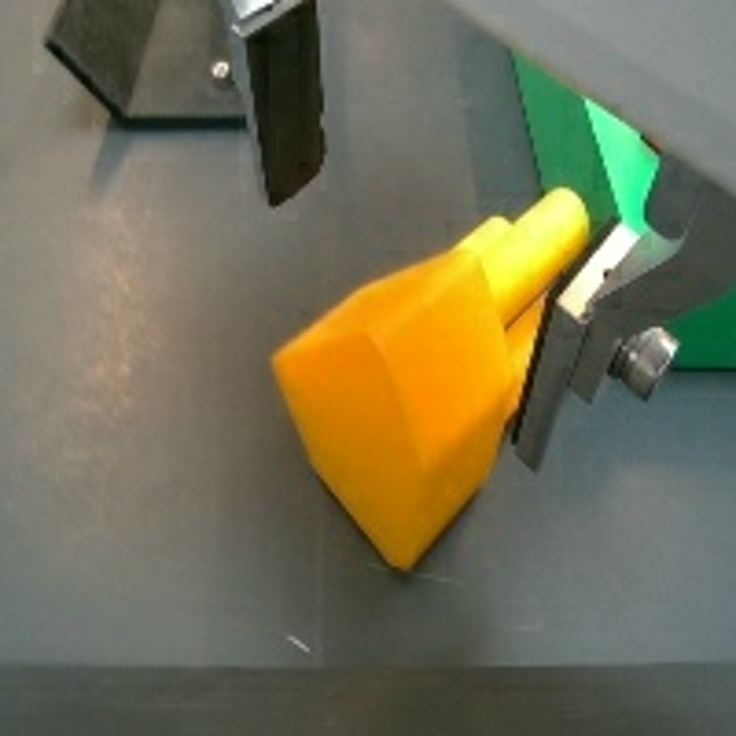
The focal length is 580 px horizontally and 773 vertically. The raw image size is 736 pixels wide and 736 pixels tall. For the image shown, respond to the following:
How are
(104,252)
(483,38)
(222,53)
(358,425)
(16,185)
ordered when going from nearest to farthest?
(358,425)
(104,252)
(16,185)
(222,53)
(483,38)

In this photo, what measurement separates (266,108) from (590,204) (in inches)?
5.19

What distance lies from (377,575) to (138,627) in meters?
0.075

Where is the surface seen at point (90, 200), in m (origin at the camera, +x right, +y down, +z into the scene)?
(-0.129, -0.058, 0.269)

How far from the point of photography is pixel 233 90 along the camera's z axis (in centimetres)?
30.1

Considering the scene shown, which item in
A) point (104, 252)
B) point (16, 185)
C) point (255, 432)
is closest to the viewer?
point (255, 432)

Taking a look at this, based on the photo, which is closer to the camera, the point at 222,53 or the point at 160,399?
the point at 160,399

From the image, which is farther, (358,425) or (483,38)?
(483,38)

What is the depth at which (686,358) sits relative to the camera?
221 millimetres

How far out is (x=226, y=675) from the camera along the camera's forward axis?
0.521 feet

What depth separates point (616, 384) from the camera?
22.2 cm

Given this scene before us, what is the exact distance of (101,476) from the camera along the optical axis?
199 mm

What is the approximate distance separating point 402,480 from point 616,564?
0.083 meters

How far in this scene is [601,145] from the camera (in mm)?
213

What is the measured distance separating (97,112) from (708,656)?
324 mm

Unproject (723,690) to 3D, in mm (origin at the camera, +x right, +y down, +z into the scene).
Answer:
(98, 66, 153)

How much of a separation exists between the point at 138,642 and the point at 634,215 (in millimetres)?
191

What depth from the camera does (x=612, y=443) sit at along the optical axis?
0.208 m

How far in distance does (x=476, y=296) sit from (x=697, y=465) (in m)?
0.109

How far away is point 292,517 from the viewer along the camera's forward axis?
193 mm

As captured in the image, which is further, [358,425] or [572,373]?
[358,425]

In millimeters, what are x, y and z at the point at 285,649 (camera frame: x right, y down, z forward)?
(-25, 64, 171)

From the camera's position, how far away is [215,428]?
0.209 meters
